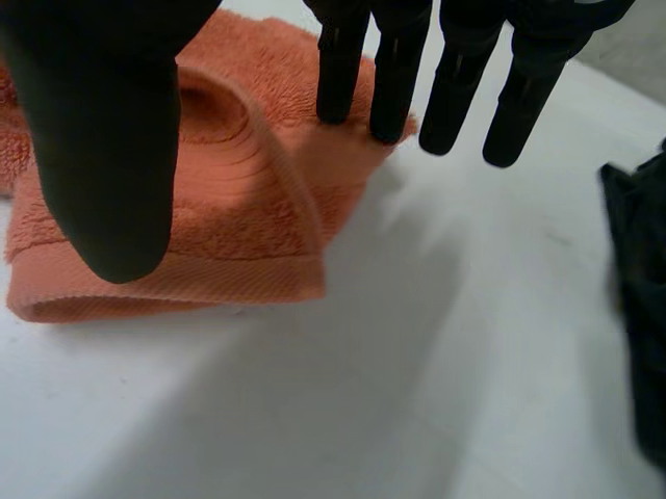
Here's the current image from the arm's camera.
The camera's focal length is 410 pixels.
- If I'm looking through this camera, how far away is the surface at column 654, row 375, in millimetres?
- 191mm
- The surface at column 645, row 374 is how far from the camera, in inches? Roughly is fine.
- 8in
